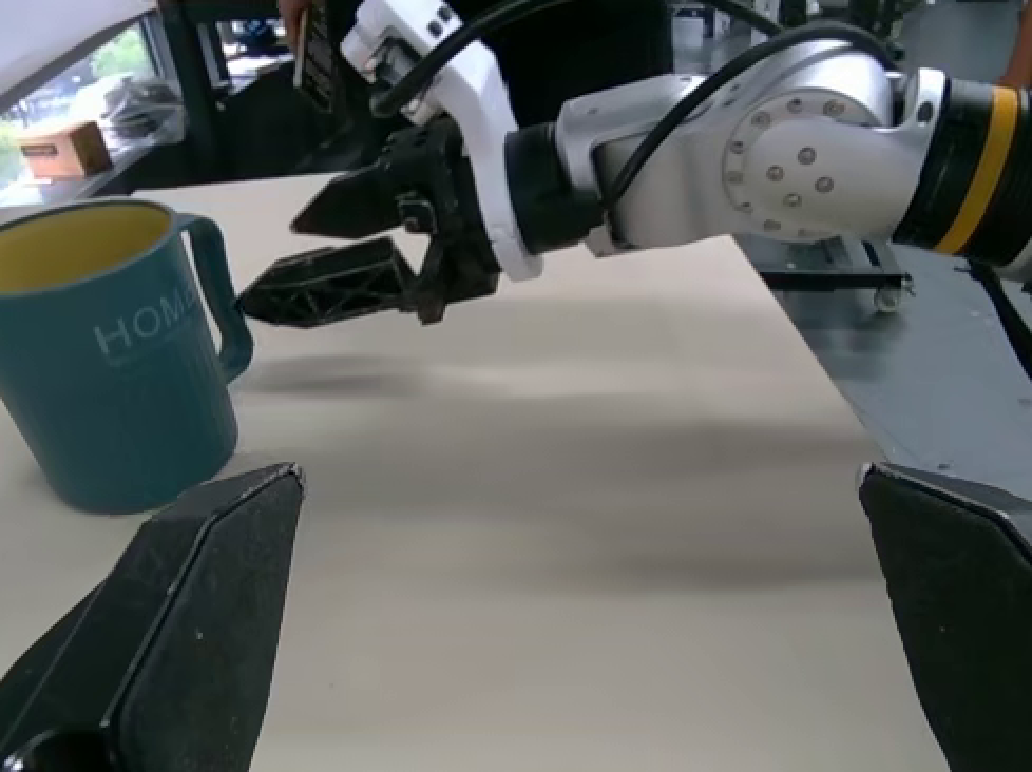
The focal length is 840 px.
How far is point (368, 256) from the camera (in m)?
0.34
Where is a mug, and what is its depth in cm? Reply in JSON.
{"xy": [104, 353], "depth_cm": 28.3}
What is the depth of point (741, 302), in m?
0.43
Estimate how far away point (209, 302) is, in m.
0.35
